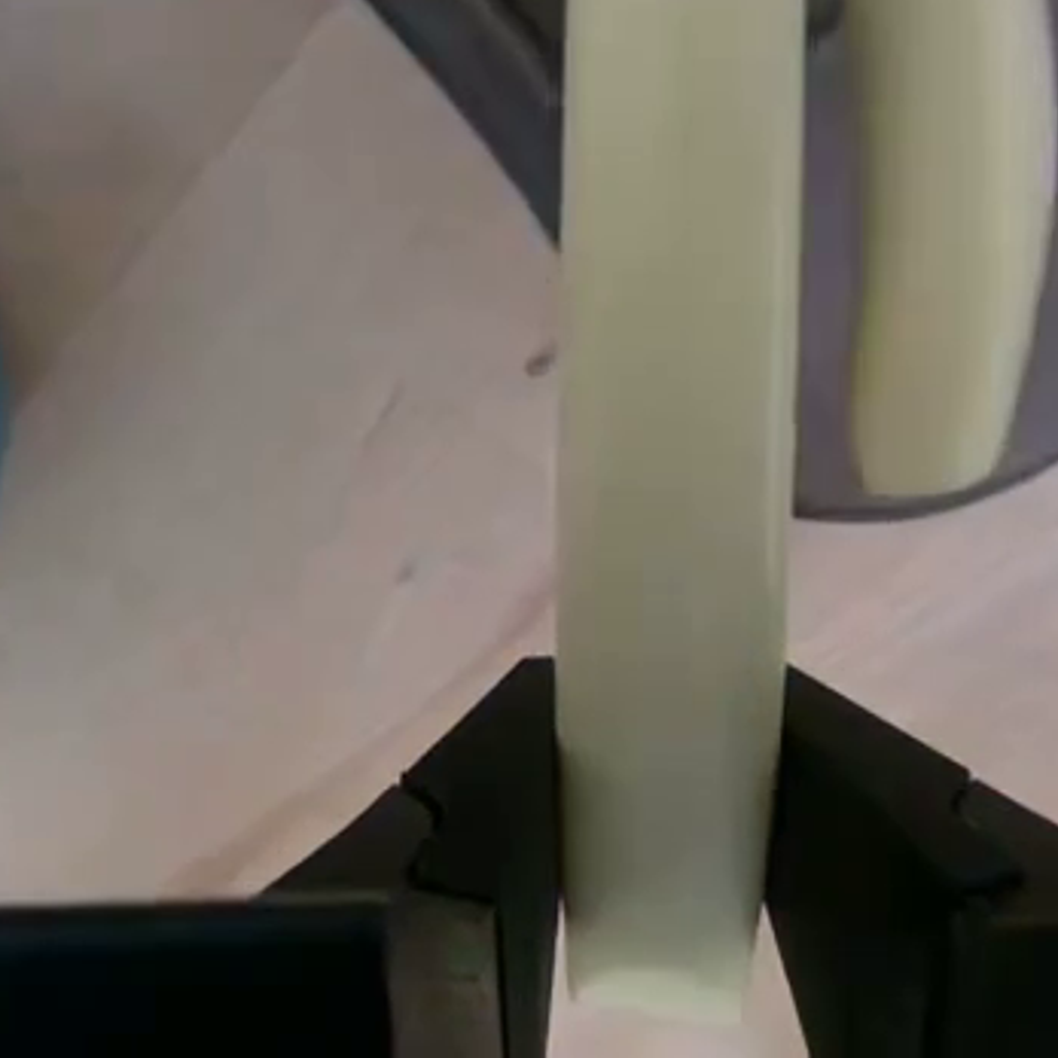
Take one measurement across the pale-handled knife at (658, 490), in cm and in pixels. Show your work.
Real size ≈ 1.9 cm
Edges: (560, 489), (792, 492)
Size in the image = √((792 - 560)² + (492 - 489)²) = 232 px
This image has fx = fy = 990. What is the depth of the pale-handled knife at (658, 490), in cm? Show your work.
Distance from the camera = focal length × real size / size in the image = 990 × 1.9 / 232 = 8.1 cm
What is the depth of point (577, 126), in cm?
7.6
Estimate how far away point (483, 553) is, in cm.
18.4
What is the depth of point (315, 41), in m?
0.13
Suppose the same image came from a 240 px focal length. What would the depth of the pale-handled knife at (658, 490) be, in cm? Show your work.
Distance from the camera = focal length × real size / size in the image = 240 × 1.9 / 232 = 2.0 cm
